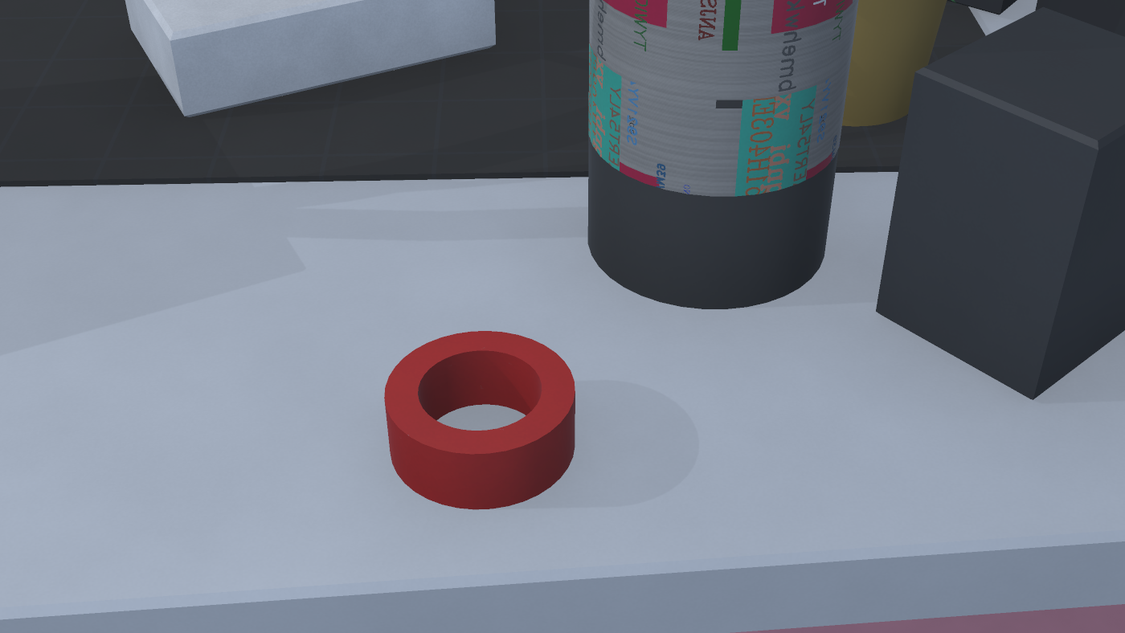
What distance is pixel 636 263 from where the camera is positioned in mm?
421

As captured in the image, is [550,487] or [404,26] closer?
[550,487]

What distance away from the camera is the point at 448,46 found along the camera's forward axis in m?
0.54

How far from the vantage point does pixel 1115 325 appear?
1.319 ft

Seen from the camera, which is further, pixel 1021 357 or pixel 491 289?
pixel 491 289

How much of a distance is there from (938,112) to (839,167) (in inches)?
4.43

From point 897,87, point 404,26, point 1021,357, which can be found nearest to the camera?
point 1021,357

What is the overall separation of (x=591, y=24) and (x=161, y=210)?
163 mm

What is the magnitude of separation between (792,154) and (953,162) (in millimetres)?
45

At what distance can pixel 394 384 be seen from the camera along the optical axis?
0.36 m

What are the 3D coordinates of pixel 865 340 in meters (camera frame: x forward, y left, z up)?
(0.408, -0.088, -0.007)

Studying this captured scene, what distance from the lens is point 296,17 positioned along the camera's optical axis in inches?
19.94

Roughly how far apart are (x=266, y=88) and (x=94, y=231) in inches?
3.69

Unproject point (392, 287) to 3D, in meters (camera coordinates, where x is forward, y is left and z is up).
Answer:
(0.430, 0.052, 0.009)

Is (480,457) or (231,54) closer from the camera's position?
(480,457)

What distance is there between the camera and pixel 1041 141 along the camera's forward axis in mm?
348

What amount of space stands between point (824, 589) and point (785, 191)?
11.6 centimetres

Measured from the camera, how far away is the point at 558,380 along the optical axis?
36.5 centimetres

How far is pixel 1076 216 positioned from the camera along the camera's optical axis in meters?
0.35

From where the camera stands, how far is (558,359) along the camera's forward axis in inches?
14.63

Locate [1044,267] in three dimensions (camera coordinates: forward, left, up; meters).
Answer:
(0.363, -0.125, 0.013)

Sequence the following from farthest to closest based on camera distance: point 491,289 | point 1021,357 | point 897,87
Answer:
point 897,87
point 491,289
point 1021,357

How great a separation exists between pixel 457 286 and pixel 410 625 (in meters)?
0.12
